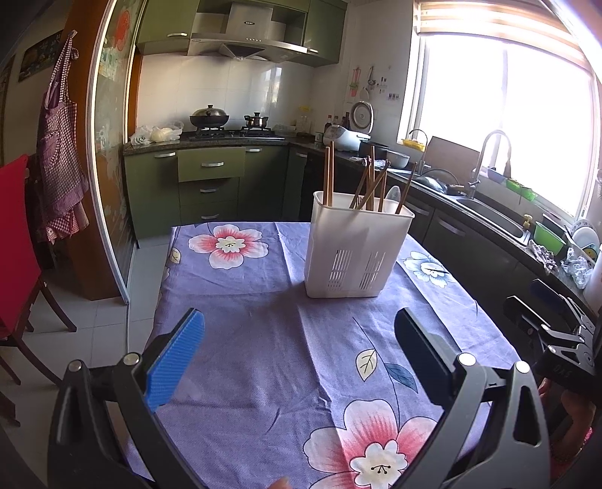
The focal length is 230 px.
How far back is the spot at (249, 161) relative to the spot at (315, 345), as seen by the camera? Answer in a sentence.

The depth gap between the spot at (315, 345) and the farther spot at (249, 161) is 133 centimeters.

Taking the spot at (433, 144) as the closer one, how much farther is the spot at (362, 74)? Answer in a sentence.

Measured from the camera, the spot at (362, 74) sits behind the spot at (433, 144) by 32 centimeters.

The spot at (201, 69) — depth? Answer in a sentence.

The z-distance from the camera to the spot at (201, 69) is 146 centimeters.

